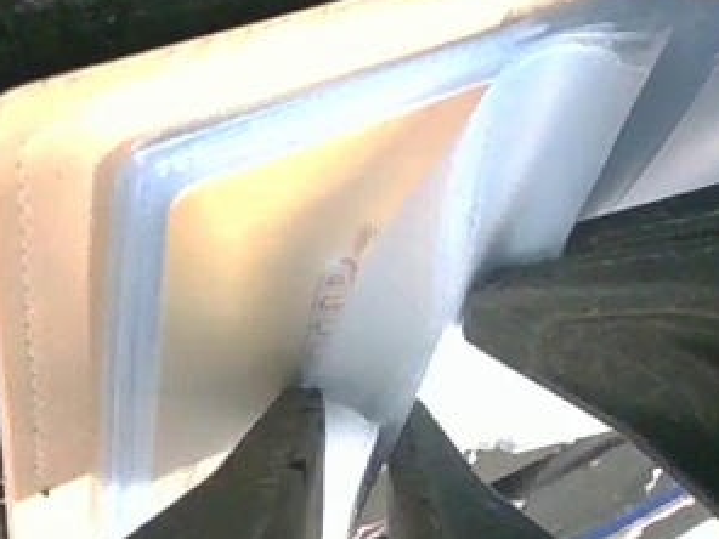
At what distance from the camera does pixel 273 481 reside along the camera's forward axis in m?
0.11

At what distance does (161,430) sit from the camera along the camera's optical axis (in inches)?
5.23

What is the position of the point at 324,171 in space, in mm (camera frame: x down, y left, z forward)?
(-10, 4, 112)

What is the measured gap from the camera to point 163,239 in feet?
0.36

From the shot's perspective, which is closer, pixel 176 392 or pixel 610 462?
pixel 176 392

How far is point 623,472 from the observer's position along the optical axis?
1.029 ft

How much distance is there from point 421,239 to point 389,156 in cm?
1.6

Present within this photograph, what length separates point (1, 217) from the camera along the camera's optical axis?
100 mm

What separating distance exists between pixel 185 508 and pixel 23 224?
0.104 ft

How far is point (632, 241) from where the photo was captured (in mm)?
137

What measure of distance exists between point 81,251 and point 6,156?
1.5 centimetres

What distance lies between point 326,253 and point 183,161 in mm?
25

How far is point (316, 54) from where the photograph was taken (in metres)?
0.10

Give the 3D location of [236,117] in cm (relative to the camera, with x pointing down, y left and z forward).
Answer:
(-1.5, 1.2, 10.3)

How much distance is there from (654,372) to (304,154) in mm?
61

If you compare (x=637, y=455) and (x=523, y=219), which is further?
(x=637, y=455)

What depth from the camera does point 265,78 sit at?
0.10 meters

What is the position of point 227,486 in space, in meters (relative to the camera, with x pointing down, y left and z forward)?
(0.022, 0.013, 0.105)

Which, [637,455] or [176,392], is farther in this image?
[637,455]

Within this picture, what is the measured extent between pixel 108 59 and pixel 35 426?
0.166ft

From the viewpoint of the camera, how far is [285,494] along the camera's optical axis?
0.342 ft
